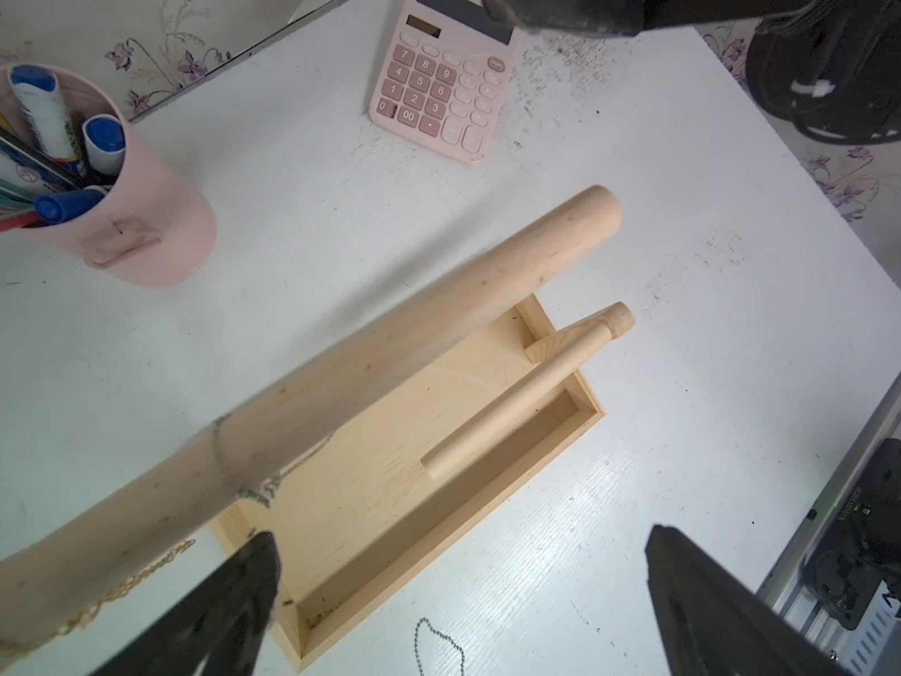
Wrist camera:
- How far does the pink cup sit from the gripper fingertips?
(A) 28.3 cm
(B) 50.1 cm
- A
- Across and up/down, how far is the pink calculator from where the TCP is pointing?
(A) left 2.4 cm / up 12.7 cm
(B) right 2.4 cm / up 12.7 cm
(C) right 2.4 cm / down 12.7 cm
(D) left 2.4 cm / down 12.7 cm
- A
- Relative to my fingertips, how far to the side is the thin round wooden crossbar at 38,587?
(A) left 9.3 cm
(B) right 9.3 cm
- A
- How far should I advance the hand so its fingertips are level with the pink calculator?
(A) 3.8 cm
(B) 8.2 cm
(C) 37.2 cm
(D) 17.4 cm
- C
